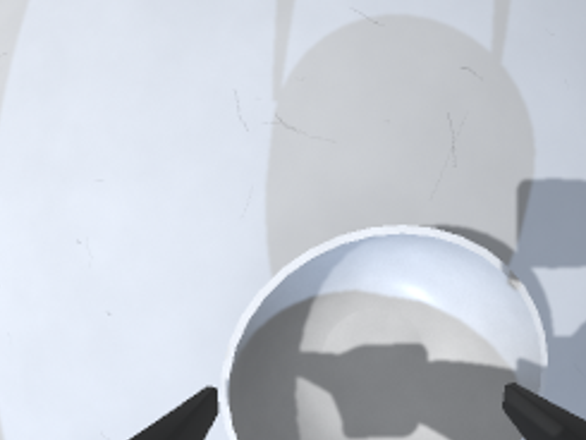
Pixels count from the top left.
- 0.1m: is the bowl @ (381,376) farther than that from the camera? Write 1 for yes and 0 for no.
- 1
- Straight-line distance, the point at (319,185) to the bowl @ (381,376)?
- Estimated: 0.099m.
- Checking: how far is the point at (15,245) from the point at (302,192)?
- Around 0.163m, point to point.
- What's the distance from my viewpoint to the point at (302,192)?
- Maybe 0.202m.
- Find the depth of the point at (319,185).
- Maybe 0.202m.
